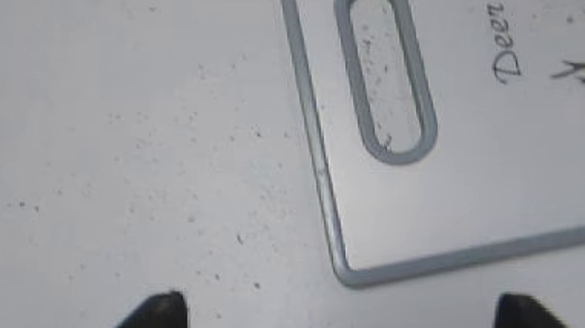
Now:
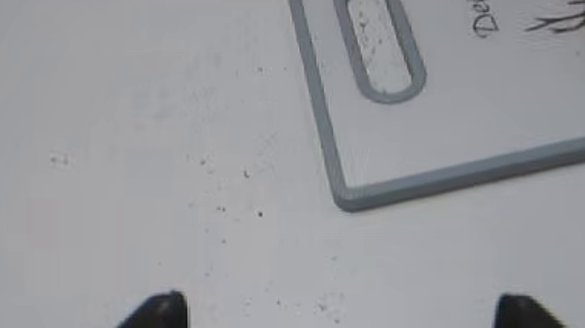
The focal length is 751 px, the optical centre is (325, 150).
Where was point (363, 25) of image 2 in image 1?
[367, 43]
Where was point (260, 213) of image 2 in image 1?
[256, 284]
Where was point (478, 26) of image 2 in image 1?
[498, 67]
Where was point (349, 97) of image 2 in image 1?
[351, 152]
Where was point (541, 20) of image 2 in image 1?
[568, 65]
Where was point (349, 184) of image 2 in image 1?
[351, 264]
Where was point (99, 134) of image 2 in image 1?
[78, 172]
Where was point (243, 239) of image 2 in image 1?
[242, 316]
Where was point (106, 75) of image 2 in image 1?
[79, 92]
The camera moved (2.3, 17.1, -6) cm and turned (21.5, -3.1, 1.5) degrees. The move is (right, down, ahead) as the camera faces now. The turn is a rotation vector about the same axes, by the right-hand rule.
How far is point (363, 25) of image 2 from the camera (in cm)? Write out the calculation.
Match in image 1: (367, 43)
Lens distortion: small
Corrected for the turn = (367, 43) rotated by (-21.5, 3.1, -1.5) degrees = (410, 327)
Disparity in y = 327 − 25 = 302 px
Pixels from centre = 327 − 150 = 177 px
Depth = (focal length × move down − pixels from centre × move ahead) ÷ disparity = (751 × 17.1 − 177 × (-6)) ÷ 302 = (12842.1 − (-1062)) ÷ 302 = 13904.1 ÷ 302 = 46.0 cm
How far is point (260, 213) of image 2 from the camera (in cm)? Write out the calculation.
Match in image 1: (256, 284)
Lens distortion: small
Corrected for the turn = (256, 284) rotated by (-21.5, 3.1, -1.5) degrees = (298, 613)
Disparity in y = 613 − 213 = 400 px
Pixels from centre = 613 − 150 = 463 px
Depth = (focal length × move down − pixels from centre × move ahead) ÷ disparity = (751 × 17.1 − 463 × (-6)) ÷ 400 = (12842.1 − (-2778)) ÷ 400 = 15620.1 ÷ 400 = 39.1 cm
